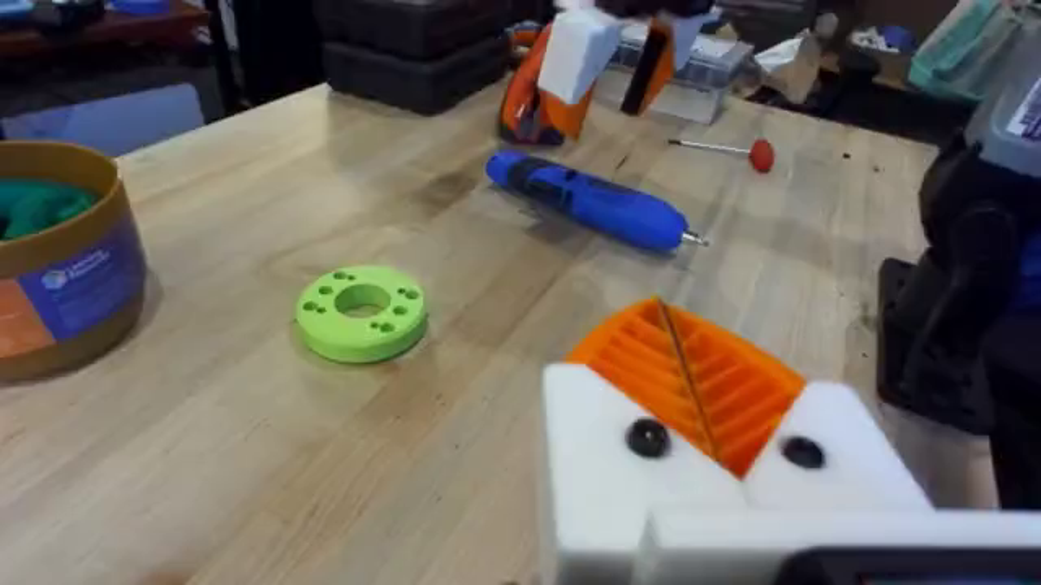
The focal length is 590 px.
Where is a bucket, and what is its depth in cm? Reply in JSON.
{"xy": [74, 265], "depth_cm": 33.0}
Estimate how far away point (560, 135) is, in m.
0.701
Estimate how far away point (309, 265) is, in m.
0.473
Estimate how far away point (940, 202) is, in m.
0.372
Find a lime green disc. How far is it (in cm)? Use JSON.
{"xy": [360, 306], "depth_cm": 43.4}
